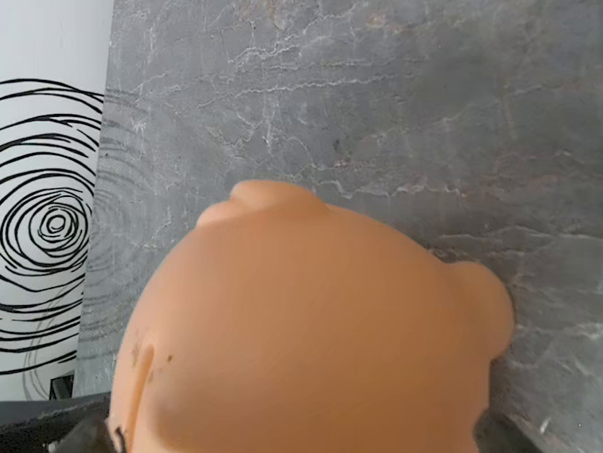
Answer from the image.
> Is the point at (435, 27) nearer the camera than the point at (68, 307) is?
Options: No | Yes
Yes
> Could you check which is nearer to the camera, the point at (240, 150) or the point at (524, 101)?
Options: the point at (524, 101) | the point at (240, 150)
the point at (524, 101)
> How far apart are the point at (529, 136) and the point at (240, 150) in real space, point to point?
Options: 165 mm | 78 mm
165 mm
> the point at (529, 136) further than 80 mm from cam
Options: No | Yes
Yes
